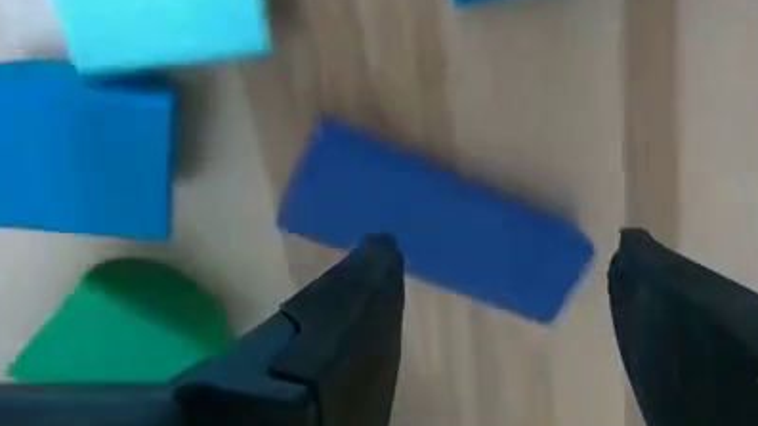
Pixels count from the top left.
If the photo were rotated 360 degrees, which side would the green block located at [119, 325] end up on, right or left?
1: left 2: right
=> 1
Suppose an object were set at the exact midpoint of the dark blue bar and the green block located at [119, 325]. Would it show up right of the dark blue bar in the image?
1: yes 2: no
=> 2
